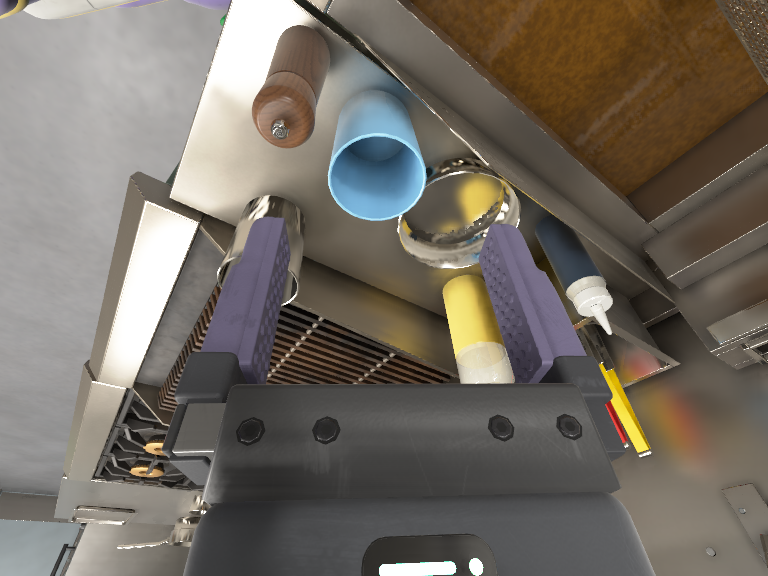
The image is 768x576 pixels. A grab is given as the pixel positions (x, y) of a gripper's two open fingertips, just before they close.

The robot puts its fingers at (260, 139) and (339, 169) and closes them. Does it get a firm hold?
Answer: No

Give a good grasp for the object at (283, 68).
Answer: [[244, 81], [328, 122]]

